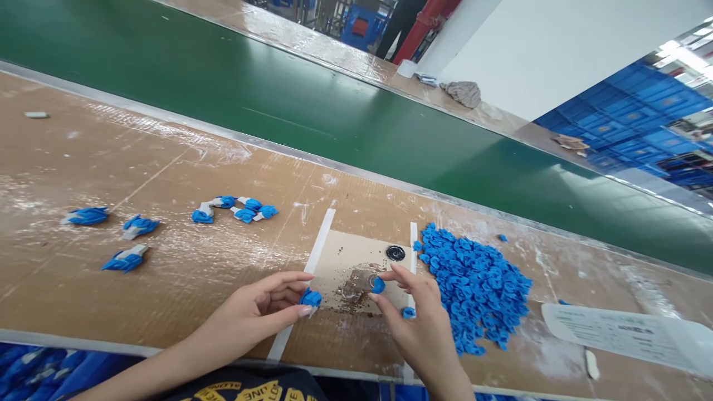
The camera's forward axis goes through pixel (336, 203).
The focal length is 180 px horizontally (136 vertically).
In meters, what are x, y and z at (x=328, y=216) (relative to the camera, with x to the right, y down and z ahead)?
(-0.014, 0.031, 0.324)

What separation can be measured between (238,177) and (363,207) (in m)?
0.24

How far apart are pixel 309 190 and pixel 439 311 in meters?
0.29

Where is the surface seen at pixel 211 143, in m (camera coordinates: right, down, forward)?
(-0.235, -0.150, 0.335)

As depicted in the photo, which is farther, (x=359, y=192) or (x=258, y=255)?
(x=359, y=192)

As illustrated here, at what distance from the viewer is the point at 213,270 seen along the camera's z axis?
23.7 centimetres

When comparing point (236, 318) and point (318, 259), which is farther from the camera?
point (318, 259)

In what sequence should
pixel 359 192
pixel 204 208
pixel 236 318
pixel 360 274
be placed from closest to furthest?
pixel 236 318
pixel 204 208
pixel 360 274
pixel 359 192

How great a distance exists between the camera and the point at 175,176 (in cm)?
28.6

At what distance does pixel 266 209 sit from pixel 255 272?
119 mm

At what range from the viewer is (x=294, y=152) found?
388 mm

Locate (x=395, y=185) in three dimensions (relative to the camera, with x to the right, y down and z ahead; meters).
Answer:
(0.140, -0.056, 0.417)

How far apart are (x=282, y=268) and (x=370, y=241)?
0.516 ft

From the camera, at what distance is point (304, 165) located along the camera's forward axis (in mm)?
370

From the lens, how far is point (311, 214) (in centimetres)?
31.8

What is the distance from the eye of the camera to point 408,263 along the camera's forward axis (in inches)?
12.37

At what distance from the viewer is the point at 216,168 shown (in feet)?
1.03

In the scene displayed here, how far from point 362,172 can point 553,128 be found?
1833mm

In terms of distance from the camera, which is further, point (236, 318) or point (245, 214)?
point (245, 214)

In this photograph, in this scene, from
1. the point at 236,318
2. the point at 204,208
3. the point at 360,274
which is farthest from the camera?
the point at 360,274

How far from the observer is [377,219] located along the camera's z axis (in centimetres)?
34.9

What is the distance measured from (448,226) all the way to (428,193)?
111mm

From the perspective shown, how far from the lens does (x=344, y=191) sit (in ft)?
1.19
